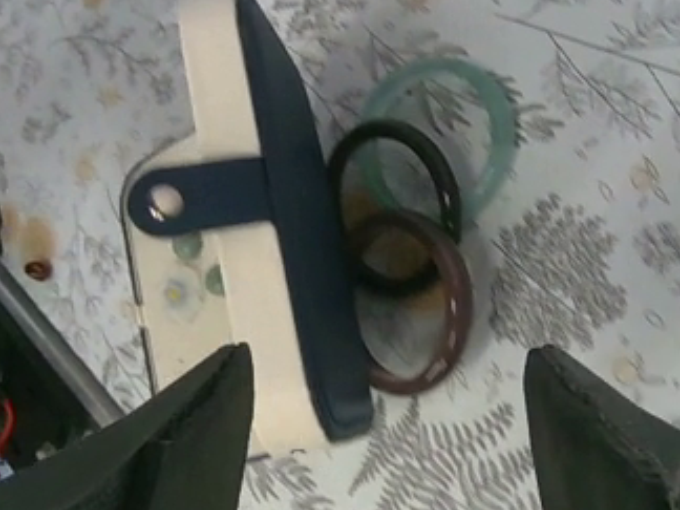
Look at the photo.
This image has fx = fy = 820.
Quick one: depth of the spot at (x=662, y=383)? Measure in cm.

29.1 cm.

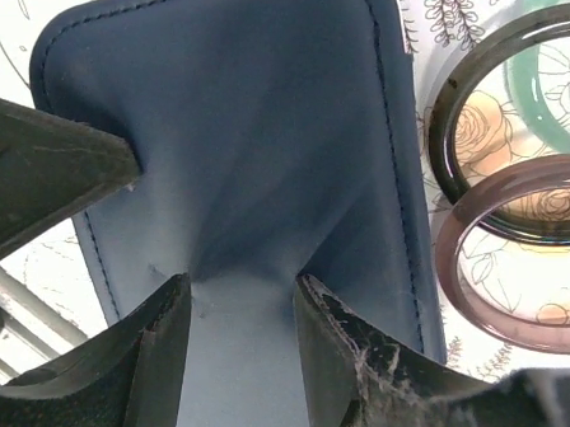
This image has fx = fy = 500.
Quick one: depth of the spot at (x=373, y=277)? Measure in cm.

14.2 cm.

